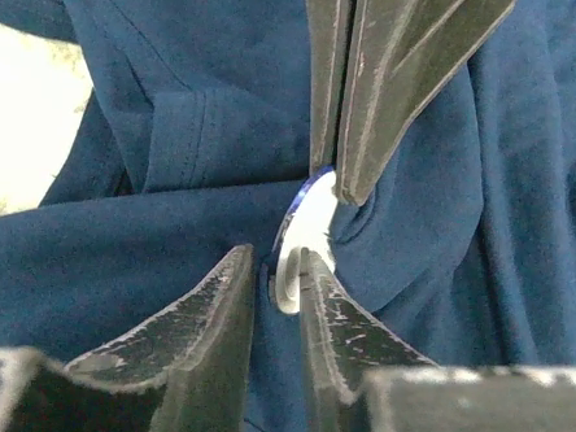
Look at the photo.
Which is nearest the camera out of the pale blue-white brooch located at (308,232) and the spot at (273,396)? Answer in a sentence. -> The pale blue-white brooch located at (308,232) is nearer.
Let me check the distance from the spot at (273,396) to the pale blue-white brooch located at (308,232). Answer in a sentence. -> They're about 3.5 inches apart.
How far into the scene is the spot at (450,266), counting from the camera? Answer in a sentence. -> It's about 9.0 inches away.
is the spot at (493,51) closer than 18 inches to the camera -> Yes.
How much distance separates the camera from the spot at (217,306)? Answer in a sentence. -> It's roughly 4.0 inches from the lens.
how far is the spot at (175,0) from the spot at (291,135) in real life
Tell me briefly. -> Around 3.0 inches, point to point.
